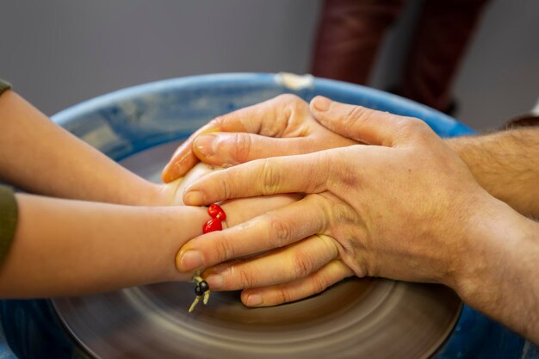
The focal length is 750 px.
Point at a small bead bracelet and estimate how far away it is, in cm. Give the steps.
Location: (207, 229)
Endpoints: (192, 311), (217, 204)
Size in pixels = sqrt((217 - 192)**2 + (311 - 204)**2) = 110 px
Actual size ~ 6.0 cm
Depth = focal length * actual size / size in pixels = 750 * 6.0 / 110 = 40.9 cm
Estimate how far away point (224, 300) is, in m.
0.428
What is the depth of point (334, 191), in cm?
42.5
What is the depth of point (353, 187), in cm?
42.1
